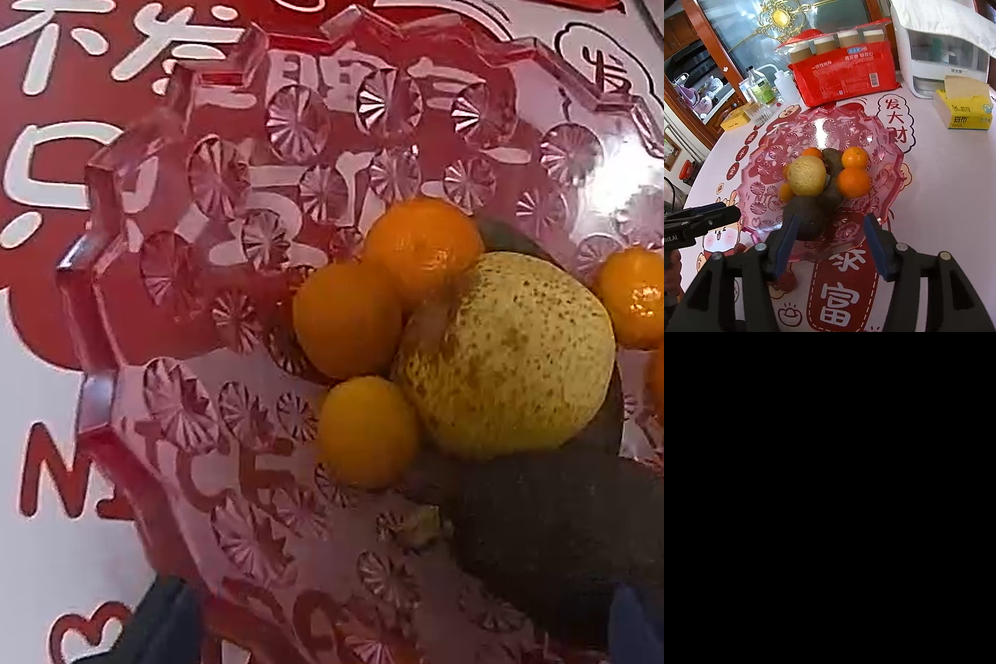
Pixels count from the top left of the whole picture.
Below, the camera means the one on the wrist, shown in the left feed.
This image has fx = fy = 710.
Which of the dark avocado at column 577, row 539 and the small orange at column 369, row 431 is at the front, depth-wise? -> The dark avocado
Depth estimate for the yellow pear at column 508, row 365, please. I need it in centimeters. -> 20.0 cm
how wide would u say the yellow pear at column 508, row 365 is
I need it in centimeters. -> 6.7 cm
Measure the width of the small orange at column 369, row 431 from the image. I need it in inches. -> 1.3 in
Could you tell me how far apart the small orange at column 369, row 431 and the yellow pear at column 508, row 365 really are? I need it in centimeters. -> 4.8 cm
